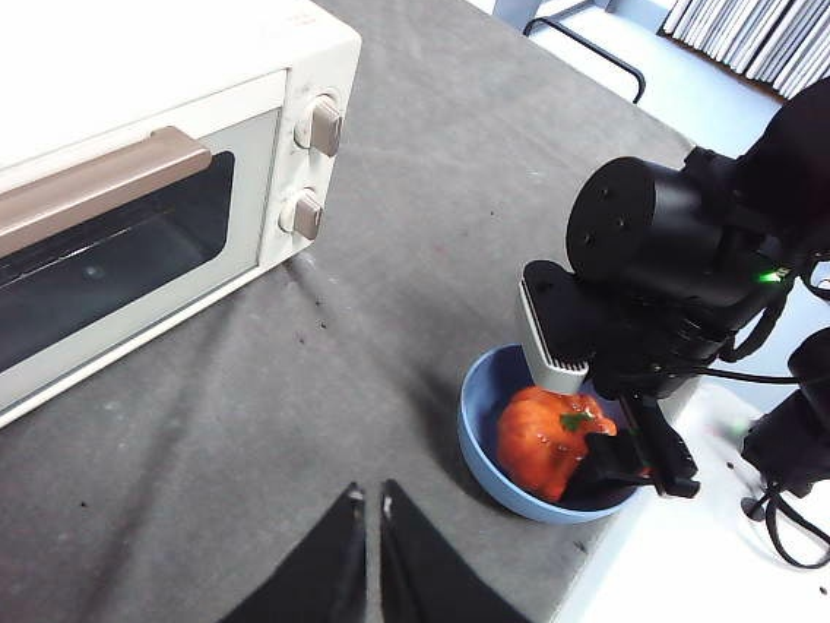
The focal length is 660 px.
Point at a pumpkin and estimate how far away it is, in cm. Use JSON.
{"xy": [551, 438], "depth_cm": 43.9}
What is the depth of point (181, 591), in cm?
38.2
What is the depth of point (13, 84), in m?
0.304
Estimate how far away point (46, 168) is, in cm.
29.2
